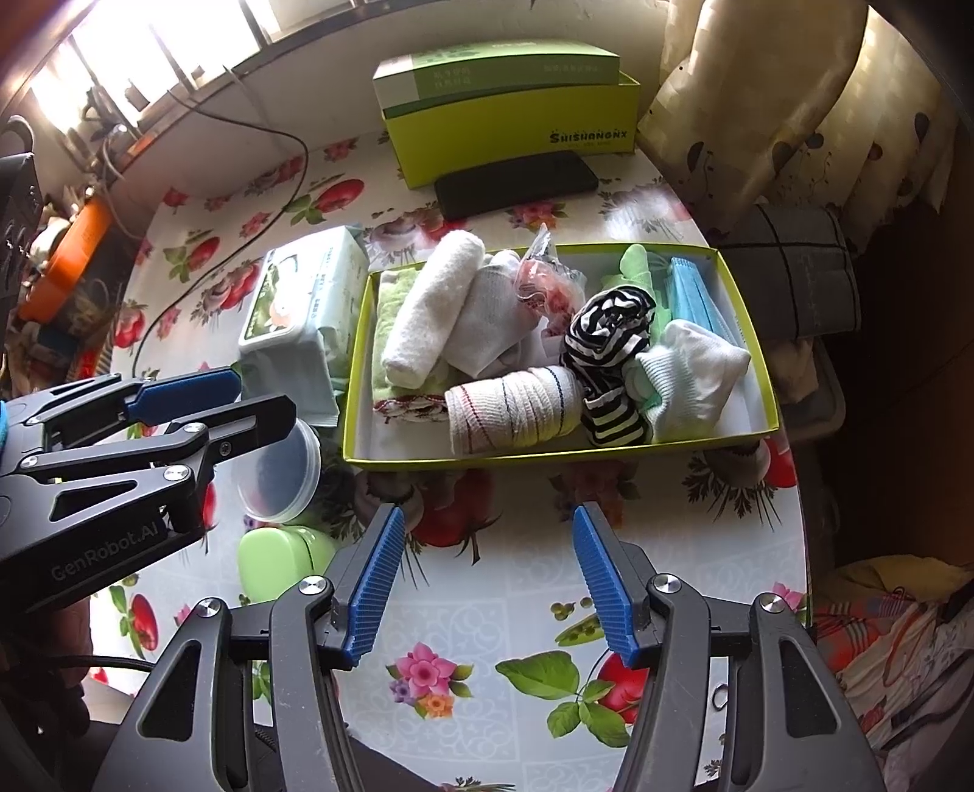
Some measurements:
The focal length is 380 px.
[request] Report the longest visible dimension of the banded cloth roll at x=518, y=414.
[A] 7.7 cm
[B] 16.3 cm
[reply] A
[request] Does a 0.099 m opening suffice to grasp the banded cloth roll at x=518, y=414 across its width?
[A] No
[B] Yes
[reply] B
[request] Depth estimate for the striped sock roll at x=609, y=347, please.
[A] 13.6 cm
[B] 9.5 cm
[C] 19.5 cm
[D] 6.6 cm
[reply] C
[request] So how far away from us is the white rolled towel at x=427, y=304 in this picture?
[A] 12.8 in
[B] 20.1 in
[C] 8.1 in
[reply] C
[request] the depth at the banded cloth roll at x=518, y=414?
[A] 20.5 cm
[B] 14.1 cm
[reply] A
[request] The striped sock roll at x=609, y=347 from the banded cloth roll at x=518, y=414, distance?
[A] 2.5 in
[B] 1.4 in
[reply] A
